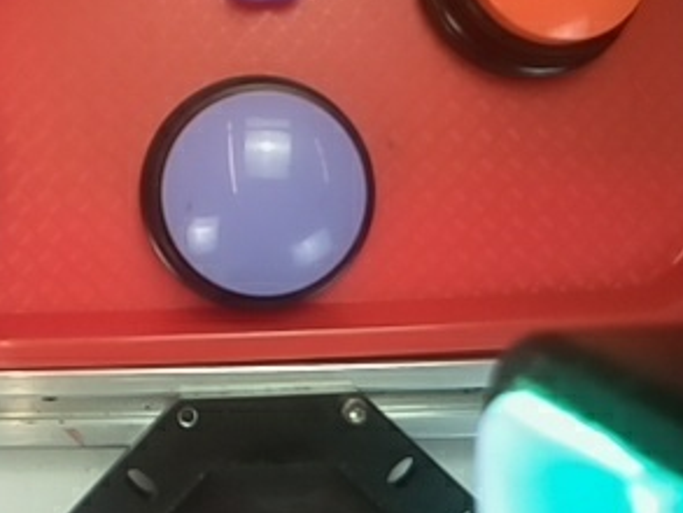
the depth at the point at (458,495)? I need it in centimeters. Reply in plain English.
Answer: Measured from the camera, the point at (458,495) is 28.7 centimeters away.
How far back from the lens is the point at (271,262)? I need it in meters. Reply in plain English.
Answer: The estimated depth of the point at (271,262) from the camera is 0.266 meters.
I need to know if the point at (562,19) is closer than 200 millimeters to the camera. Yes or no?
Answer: no
